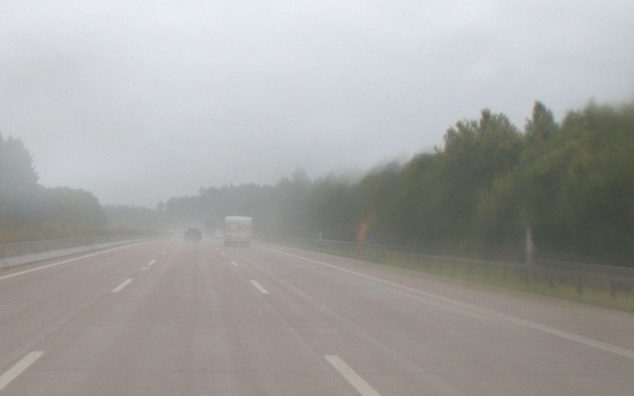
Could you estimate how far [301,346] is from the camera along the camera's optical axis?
13.5 metres

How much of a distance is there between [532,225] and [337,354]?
17.4 m

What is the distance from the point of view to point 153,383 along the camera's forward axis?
10179mm

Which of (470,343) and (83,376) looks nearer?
(83,376)

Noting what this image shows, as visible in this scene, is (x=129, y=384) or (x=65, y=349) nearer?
(x=129, y=384)

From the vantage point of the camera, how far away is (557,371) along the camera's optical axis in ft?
37.5

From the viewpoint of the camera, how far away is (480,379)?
10793mm

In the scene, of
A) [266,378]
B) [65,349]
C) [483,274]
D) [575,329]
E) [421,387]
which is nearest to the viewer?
[421,387]

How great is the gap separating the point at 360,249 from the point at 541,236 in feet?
104

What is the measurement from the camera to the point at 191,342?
44.6 ft

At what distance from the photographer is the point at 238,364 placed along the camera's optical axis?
11.5 meters

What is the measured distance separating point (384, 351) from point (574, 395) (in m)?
3.21

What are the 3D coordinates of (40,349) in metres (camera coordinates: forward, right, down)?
(12.70, -3.40, 1.78)

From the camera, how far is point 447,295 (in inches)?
928

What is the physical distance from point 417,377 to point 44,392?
3830mm

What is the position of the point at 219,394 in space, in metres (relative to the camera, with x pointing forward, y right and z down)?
(9.46, -0.88, 1.69)

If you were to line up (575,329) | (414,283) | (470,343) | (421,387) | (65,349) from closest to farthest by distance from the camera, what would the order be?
(421,387) < (65,349) < (470,343) < (575,329) < (414,283)

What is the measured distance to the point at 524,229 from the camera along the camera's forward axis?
29107mm

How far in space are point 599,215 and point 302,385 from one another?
58256 millimetres

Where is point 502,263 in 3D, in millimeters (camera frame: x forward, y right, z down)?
(29422, 5058, 1712)

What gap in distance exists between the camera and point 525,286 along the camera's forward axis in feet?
90.7

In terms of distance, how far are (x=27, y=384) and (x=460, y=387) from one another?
416 centimetres

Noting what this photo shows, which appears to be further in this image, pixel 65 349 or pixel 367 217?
pixel 367 217
